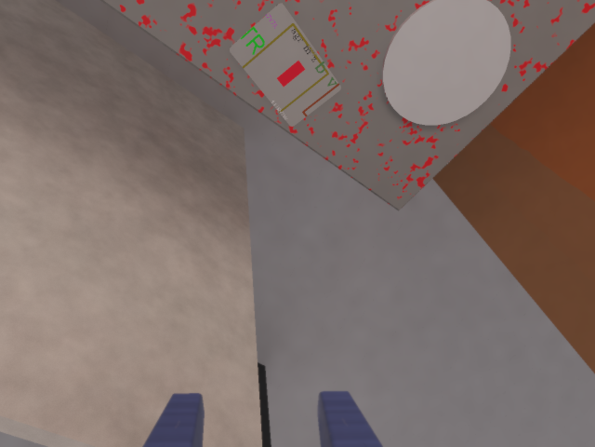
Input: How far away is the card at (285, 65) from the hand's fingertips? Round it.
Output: 31 centimeters
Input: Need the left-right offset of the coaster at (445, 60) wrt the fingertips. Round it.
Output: right by 16 centimeters
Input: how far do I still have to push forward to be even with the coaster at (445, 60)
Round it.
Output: 31 centimeters
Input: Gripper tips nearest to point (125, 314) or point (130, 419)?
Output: point (130, 419)
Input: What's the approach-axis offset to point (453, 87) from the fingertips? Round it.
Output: 31 centimeters
